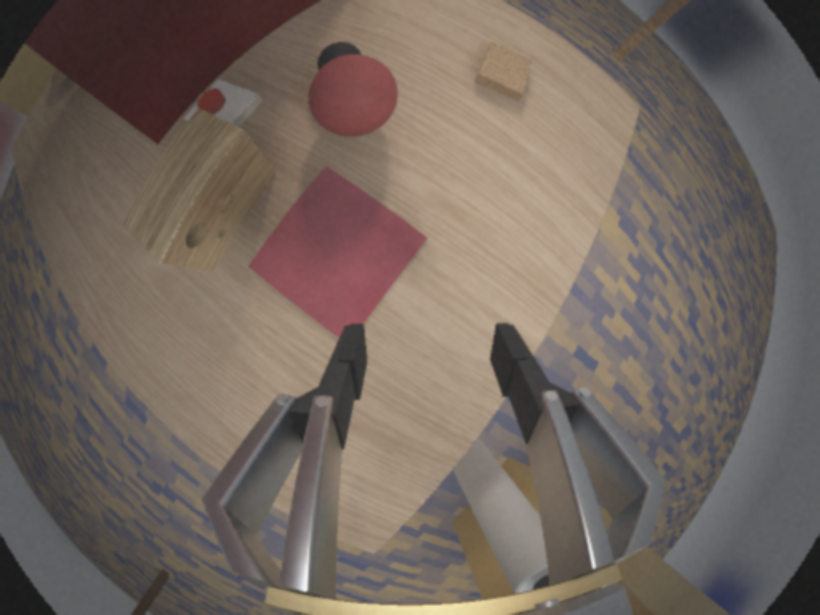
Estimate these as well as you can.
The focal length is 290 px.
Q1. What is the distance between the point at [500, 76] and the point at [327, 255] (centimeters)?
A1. around 23 cm

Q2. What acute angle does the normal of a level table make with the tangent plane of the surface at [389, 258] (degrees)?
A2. around 90 deg

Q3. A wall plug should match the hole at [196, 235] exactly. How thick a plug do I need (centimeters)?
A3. around 2 cm

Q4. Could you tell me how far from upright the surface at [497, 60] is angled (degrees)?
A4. around 90 deg

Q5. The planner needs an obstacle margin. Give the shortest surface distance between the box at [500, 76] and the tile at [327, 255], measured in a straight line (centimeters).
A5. around 16 cm

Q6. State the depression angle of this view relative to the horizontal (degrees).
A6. around 83 deg

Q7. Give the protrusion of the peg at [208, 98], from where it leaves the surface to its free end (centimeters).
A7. around 1 cm

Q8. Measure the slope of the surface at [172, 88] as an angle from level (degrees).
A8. around 90 deg

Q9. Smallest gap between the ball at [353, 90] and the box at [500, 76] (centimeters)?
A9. around 9 cm

